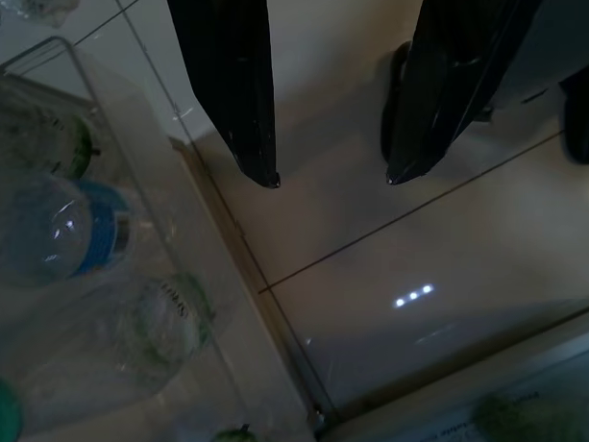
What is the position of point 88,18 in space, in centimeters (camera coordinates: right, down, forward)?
(-37.6, -36.9, 69.2)

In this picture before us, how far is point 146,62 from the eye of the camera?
26.75 inches

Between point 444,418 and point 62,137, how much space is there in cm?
58.2

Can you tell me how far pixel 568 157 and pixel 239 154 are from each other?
0.675 m

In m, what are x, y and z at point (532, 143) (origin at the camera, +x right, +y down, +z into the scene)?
(0.381, -0.124, 0.599)

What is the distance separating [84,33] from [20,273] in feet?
2.263

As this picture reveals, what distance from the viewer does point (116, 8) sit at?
68.4cm

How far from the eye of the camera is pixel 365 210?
64.5 centimetres

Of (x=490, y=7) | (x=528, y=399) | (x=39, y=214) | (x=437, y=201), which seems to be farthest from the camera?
(x=437, y=201)

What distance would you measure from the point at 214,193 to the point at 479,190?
0.450 meters

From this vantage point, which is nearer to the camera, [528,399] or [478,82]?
[478,82]

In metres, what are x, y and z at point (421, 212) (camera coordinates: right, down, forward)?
(0.211, -0.013, 0.631)

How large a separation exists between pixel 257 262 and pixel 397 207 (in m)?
0.260

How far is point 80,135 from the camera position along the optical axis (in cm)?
25.8

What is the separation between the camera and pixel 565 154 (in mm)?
592

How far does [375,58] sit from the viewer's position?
0.635 meters

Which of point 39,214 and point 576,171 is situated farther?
point 576,171

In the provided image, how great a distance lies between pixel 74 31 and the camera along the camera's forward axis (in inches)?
27.41

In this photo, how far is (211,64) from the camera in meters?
0.070

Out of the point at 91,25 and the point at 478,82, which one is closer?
the point at 478,82

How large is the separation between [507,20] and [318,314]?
2.071 feet

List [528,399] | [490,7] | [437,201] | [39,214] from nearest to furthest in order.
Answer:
[490,7] → [39,214] → [528,399] → [437,201]

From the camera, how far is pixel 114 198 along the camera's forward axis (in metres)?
0.216
